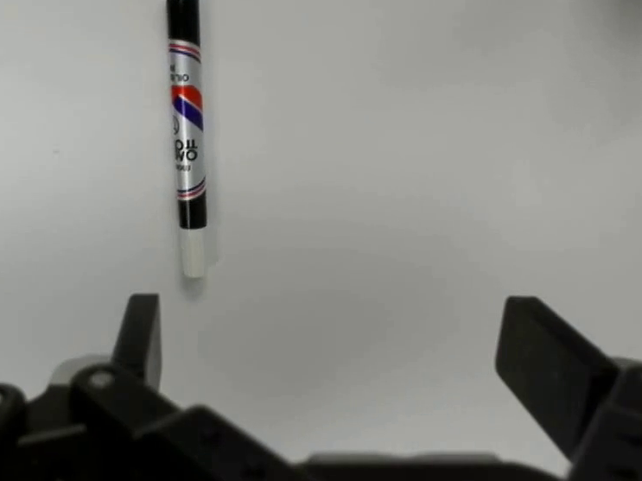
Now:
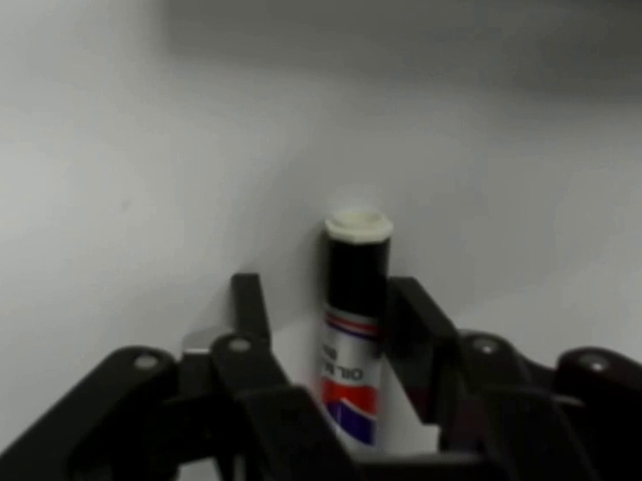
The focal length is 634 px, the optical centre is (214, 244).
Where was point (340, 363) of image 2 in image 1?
[177, 72]
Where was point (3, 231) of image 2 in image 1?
out of view
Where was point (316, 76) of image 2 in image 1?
out of view
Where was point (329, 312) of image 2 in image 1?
[170, 43]
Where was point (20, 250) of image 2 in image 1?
[3, 12]
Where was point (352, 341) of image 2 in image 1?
[182, 58]
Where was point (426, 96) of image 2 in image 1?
out of view
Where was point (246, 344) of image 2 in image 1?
on the gripper
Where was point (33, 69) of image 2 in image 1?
out of view
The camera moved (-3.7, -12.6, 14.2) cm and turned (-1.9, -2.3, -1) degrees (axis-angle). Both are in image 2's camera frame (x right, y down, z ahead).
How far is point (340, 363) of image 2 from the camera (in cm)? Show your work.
Match in image 1: (177, 72)
Lens distortion: small
With the camera's turn undone = (177, 72) rotated by (1.9, 2.3, 1) degrees = (205, 49)
Shift in y = 49 - 363 = -314 px
Pixels from centre = 49 - 244 = -195 px
Depth = (focal length × move down - pixels from centre × move ahead) / shift = (634 × (-12.6) - (-195) × 14.2) / (-314) = (-7988.4 - (-2769)) / (-314) = -5219.4 / (-314) = 16.6 cm
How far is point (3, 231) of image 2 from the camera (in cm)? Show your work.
Match in image 1: out of view, so can't triangulate
Depth by eye ≈ 16.3 cm
